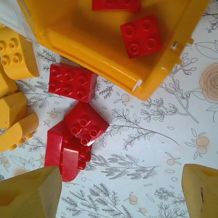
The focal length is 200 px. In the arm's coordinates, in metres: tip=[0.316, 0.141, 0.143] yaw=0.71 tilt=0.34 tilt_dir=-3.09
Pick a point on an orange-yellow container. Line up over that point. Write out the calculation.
Orange-yellow container: pixel (66, 9)
Spot straight below the gripper: (152, 102)
Gap right in the picture ≈ -0.081 m
Gap up in the picture ≈ 0.095 m
Picture right, in the arm's axes = (cos(yaw), sin(yaw)) = (cos(0.71), sin(0.71)) = (0.758, 0.652)
Picture up, in the arm's axes = (-sin(yaw), cos(yaw)) = (-0.652, 0.758)
Move = gap right × picture right + gap up × picture up = -0.081 × (0.758, 0.652) + 0.095 × (-0.652, 0.758) = (-0.123, 0.019) m
Target = tip + move = (0.316, 0.141) + (-0.123, 0.019) = (0.193, 0.160) m
Length of the move = √((-0.123)² + 0.019²) = 0.124 m
Lined up before moving (within 0.02 m)? 0.124 ≥ 0.02, so no
